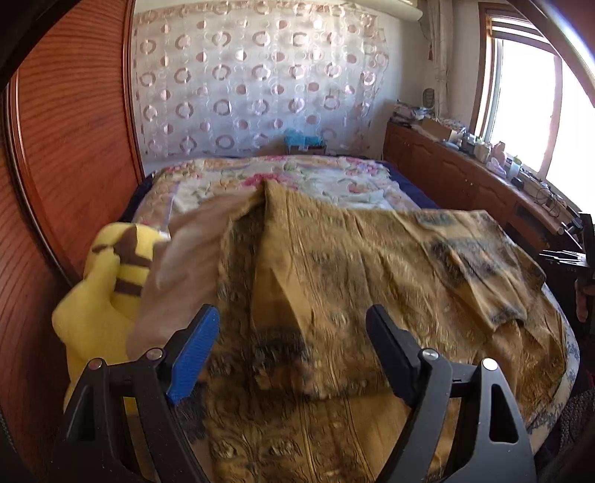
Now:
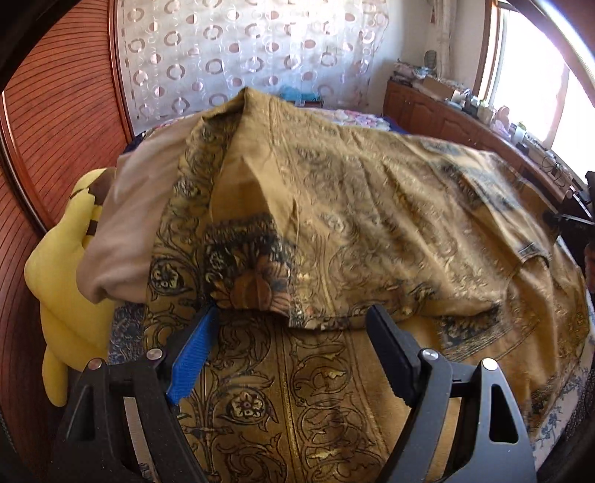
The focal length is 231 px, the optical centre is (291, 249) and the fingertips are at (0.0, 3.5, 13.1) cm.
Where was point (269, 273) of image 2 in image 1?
[302, 370]
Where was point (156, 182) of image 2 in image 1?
[197, 281]
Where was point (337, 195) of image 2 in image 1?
[342, 294]
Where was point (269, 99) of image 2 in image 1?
[285, 193]
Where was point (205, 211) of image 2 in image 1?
[245, 315]
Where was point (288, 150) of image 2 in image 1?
[304, 256]
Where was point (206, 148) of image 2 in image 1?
[237, 251]
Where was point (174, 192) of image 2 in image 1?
[218, 299]
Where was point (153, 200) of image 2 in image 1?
[198, 299]
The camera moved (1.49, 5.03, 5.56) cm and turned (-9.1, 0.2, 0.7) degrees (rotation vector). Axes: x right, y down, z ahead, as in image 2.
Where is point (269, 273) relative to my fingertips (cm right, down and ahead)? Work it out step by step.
In image 1: (302, 370)
Lens distortion: too large to triangulate
Depth by eye ≈ 10.4 cm
Right of the camera = (x - centre x) * depth / focal length = (269 - 291) * 10.4 / 231 = -1.0 cm
Down from the camera = (y - centre y) * depth / focal length = (273 - 249) * 10.4 / 231 = 1.1 cm
Offset = (right, down, depth) - fingertips = (-1.0, 1.1, 10.4) - (0.0, 3.5, 13.1) = (-1.0, -2.4, -2.7) cm
Would the fingertips close on that exact spot? no
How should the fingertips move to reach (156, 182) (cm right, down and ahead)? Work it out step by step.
In image 1: (197, 281)
Lens distortion: too large to triangulate
Depth by eye ≈ 15.0 cm
Right of the camera ≈ -10.4 cm
Down from the camera ≈ -5.2 cm
Offset = (right, down, depth) - fingertips = (-10.4, -5.2, 15.0) - (0.0, 3.5, 13.1) = (-10.4, -8.7, 1.9) cm
Would the fingertips close on that exact spot? no
